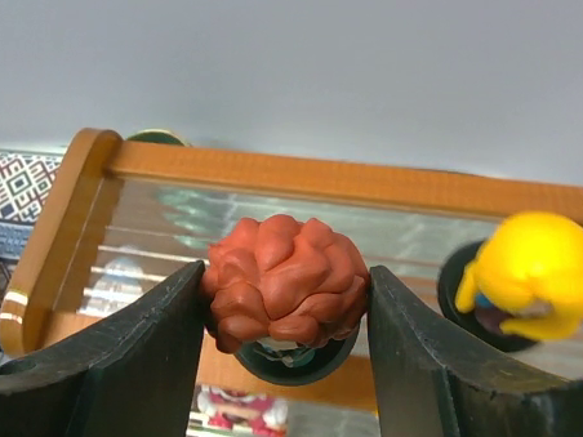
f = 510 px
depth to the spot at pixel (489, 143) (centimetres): 50
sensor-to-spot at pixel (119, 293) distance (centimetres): 22
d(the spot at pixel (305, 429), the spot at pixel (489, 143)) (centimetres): 34
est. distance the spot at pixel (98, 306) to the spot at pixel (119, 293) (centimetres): 1
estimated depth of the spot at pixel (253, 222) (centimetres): 13
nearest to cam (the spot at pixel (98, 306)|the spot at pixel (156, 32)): spot at pixel (98, 306)
